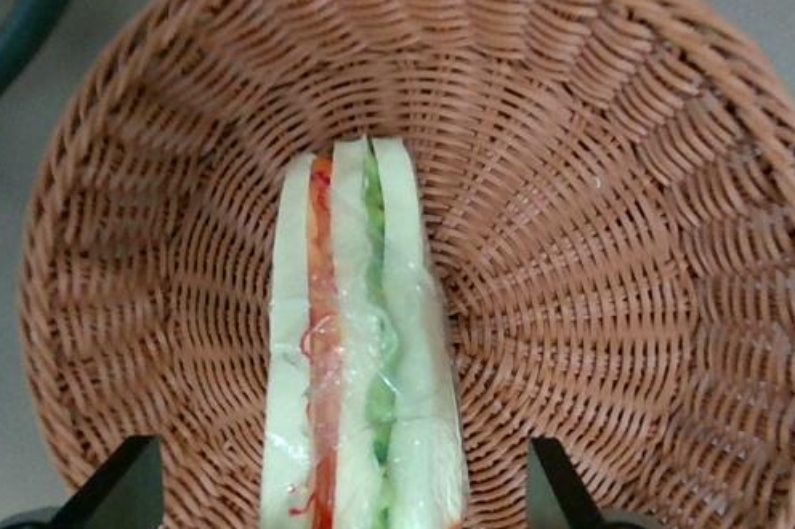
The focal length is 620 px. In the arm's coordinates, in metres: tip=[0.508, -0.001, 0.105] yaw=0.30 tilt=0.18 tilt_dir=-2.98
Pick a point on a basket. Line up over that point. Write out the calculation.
Basket: at (645, 246)
Spot straight below the gripper: (349, 446)
Gap right in the image ~ 0.092 m
Gap up in the image ~ 0.041 m
Image right, in the arm's axes = (cos(yaw), sin(yaw)) = (cos(0.30), sin(0.30)) = (0.955, 0.296)
Image up, in the arm's axes = (-sin(yaw), cos(yaw)) = (-0.296, 0.955)
Move = gap right * image right + gap up * image up = 0.092 * (0.955, 0.296) + 0.041 * (-0.296, 0.955) = (0.076, 0.066) m
Goal = tip + move = (0.508, -0.001) + (0.076, 0.066) = (0.584, 0.065) m
Distance to move = sqrt(0.076**2 + 0.066**2) = 0.101 m
Lined up already (within 0.02 m)? 0.101 >= 0.02, so no
